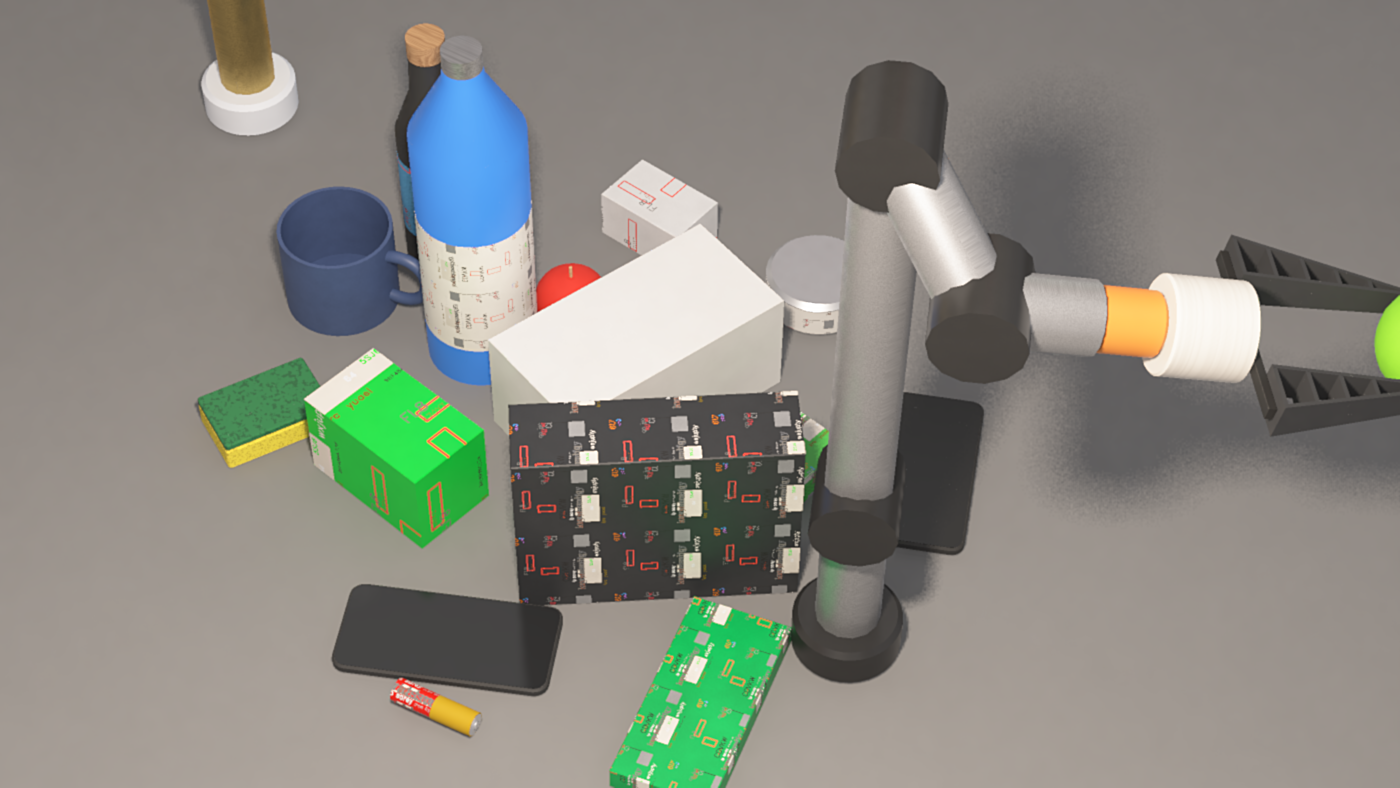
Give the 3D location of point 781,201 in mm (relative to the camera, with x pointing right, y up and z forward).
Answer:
(68, 161, 2237)

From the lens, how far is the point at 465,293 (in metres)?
2.02

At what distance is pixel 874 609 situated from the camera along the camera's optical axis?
1.89 metres

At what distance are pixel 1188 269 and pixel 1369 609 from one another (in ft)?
1.17

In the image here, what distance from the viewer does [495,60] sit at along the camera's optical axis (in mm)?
2350

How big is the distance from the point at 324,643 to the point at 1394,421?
84.4 cm

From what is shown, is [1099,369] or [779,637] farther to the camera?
[1099,369]

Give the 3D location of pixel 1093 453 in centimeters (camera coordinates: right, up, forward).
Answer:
(30.4, -4.6, 205.9)

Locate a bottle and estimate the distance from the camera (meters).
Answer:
(471,212), 1.955 meters

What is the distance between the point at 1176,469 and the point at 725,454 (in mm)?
404

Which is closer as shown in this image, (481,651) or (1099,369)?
(481,651)

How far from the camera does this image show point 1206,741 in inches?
74.21

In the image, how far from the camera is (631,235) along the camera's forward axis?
7.169 ft

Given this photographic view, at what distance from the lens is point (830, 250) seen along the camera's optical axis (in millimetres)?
2151

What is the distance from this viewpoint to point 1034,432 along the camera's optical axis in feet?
6.80

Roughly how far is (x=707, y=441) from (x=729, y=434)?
17 mm

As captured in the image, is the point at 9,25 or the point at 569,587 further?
the point at 9,25

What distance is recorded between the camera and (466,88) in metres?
1.90
